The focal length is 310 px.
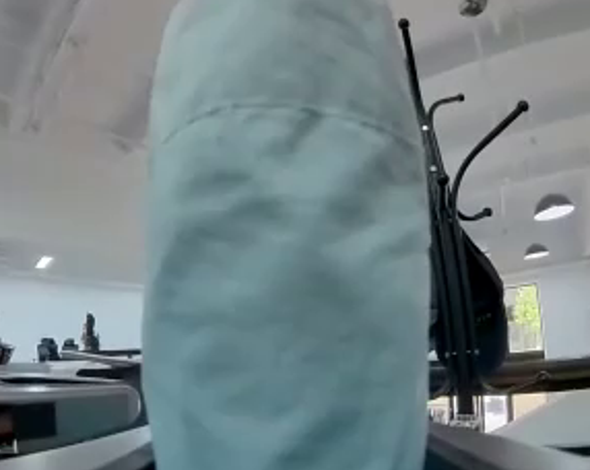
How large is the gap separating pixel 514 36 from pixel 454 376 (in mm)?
3805

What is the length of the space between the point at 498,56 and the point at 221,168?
4.176m

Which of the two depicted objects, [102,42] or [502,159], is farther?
[502,159]

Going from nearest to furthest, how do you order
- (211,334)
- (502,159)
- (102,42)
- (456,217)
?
(211,334) → (456,217) → (102,42) → (502,159)

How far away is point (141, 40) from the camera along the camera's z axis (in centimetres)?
259.0

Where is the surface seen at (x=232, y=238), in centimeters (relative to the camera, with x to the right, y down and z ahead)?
(-1.5, 0.1, 7.2)

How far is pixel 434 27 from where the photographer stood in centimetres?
277.7

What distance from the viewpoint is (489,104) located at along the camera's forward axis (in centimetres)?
359.3

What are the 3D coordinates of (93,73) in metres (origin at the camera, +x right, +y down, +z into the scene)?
(-2.020, -1.699, 2.748)

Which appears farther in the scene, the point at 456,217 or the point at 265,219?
the point at 456,217

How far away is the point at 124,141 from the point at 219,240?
14.953 feet

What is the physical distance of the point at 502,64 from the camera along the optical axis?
3.029 meters

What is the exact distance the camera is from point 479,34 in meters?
2.744

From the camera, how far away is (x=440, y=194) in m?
0.574

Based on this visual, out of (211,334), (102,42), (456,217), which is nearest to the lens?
(211,334)

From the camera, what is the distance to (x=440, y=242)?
555 mm

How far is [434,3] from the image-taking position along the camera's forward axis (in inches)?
98.78

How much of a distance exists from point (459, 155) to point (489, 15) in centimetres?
236.0

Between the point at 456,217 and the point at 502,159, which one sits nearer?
the point at 456,217

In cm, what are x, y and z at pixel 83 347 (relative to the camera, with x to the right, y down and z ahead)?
(-482.8, 242.5, 598.3)

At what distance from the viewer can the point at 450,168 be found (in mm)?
4889

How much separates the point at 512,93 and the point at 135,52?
4.304m

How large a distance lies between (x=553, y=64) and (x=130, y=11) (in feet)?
14.388
